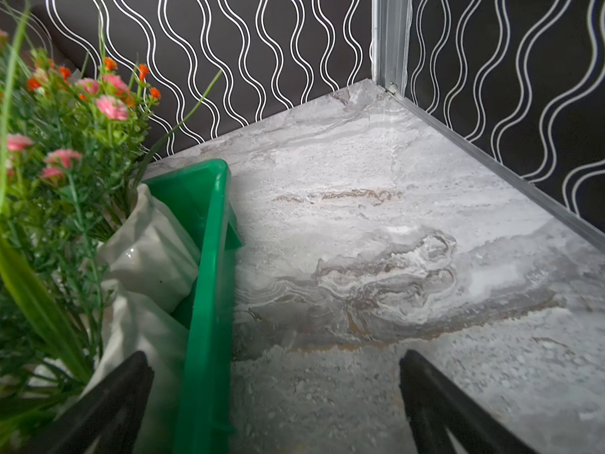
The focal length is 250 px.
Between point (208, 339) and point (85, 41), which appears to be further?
point (85, 41)

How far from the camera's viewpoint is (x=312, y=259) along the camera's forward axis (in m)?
0.213

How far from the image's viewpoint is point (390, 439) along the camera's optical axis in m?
0.137

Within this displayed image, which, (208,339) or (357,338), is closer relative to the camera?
(208,339)

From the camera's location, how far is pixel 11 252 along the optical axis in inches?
3.02

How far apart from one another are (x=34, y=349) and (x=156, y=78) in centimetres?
37.7

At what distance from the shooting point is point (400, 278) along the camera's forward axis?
191 mm

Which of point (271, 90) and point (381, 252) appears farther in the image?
point (271, 90)

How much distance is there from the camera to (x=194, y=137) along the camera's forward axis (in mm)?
415

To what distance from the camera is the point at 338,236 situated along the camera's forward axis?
8.79 inches

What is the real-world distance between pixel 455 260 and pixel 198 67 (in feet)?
1.292

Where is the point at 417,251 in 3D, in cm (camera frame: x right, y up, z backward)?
(8.5, -1.7, -20.2)

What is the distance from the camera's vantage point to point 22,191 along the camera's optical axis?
77mm

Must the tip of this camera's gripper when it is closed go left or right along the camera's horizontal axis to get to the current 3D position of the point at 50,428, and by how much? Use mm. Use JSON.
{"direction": "left", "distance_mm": 53}

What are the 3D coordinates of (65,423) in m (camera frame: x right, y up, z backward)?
(-0.060, -0.046, -0.059)

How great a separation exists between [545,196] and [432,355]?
8.34 inches

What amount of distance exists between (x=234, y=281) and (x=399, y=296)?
0.126 meters

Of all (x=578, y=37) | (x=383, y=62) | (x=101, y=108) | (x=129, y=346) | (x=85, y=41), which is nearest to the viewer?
(x=101, y=108)

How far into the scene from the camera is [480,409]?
71 millimetres

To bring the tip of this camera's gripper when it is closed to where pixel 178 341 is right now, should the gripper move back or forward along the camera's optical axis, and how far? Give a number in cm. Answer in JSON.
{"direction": "forward", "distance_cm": 4.1}

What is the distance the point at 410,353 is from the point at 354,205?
15.9cm

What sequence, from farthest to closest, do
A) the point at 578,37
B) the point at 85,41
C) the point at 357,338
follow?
the point at 85,41 → the point at 578,37 → the point at 357,338

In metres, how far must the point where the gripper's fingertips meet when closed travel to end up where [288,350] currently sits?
0.081

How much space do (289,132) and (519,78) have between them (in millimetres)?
239

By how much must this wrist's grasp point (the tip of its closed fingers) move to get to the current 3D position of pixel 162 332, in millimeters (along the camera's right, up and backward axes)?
(-66, -3, -34)

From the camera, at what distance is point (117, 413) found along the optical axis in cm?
7.3

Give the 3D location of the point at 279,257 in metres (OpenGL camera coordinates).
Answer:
(-0.021, -0.024, -0.220)
